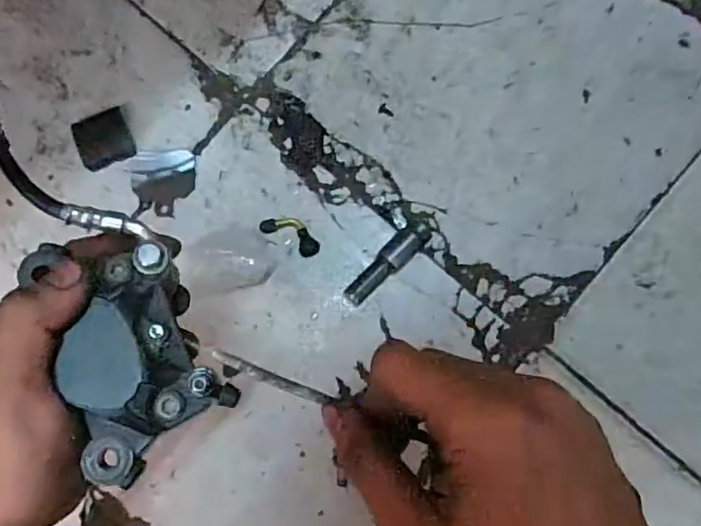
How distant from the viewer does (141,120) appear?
46.9 centimetres

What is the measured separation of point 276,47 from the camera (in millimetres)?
483

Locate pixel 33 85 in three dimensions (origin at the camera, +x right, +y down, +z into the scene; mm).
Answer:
(-262, -147, 463)

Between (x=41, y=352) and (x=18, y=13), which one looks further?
(x=18, y=13)

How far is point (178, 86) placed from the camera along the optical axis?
18.75 inches

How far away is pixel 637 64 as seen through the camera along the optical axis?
490mm

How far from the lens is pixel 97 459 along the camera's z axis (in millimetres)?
231

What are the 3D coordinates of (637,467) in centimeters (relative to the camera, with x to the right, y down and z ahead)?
(21.2, 15.2, 44.8)

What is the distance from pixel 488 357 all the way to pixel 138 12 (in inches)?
15.89

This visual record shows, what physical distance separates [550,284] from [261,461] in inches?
10.24

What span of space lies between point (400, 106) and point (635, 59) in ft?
0.640

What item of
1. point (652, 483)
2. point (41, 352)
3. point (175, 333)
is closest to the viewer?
point (41, 352)

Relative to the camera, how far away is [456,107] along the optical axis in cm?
47.9

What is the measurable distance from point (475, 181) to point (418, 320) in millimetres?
120

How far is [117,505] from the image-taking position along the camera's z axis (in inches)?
17.00

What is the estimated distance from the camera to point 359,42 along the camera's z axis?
0.485m

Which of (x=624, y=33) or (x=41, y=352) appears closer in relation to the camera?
(x=41, y=352)

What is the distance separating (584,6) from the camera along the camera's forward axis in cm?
49.4

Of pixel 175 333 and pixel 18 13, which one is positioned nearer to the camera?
pixel 175 333

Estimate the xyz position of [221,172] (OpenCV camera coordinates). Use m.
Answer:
(-0.105, -0.074, 0.467)

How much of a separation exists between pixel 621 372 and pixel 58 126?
0.486 meters

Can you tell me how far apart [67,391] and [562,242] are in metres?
0.377

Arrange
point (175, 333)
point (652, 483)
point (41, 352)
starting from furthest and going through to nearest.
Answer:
point (652, 483)
point (175, 333)
point (41, 352)
